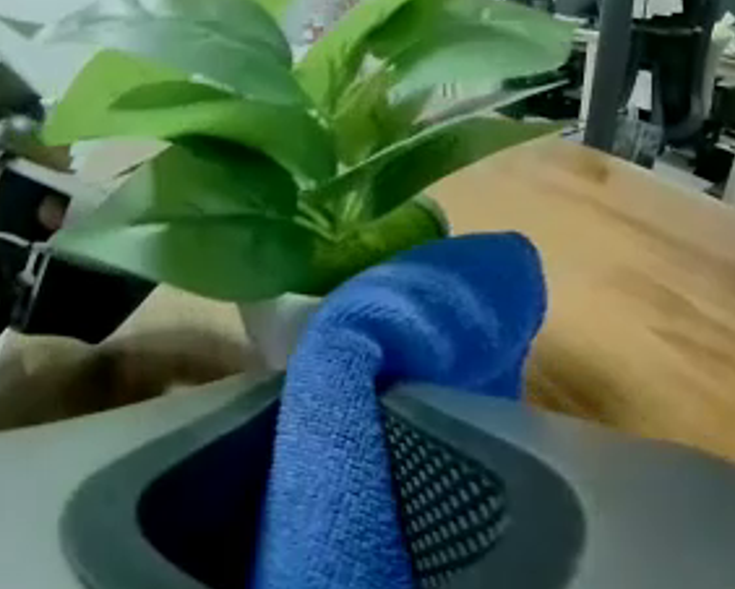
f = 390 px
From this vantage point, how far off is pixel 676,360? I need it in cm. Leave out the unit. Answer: 19.9
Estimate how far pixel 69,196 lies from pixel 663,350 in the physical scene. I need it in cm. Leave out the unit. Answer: 30.5
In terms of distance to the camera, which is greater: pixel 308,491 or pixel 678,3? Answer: pixel 678,3
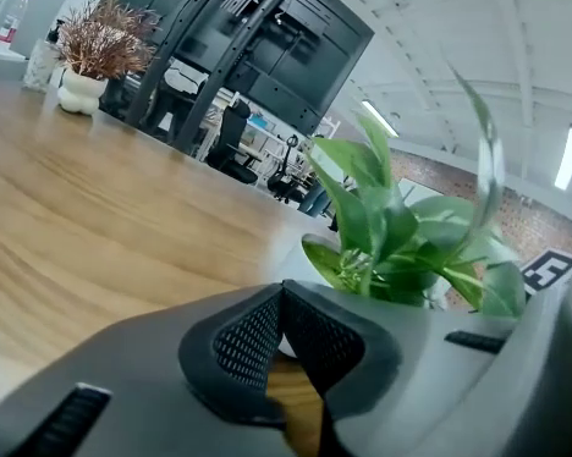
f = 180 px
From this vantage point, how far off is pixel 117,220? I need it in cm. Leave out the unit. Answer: 14.6
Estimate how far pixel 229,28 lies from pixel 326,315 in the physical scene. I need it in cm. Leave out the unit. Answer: 86.6
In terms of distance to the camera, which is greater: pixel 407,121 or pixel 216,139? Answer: pixel 407,121
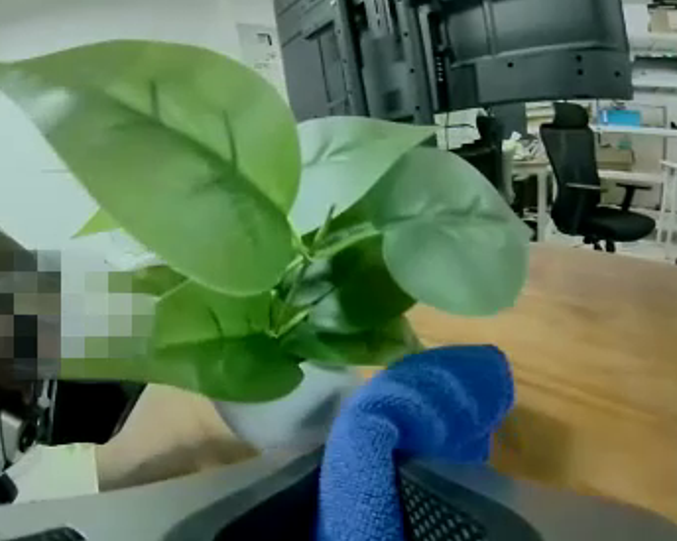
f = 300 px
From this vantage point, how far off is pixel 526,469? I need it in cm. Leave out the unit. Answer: 12.2
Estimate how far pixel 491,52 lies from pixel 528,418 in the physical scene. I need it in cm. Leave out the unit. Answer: 79.4
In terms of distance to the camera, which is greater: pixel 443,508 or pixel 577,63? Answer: pixel 577,63
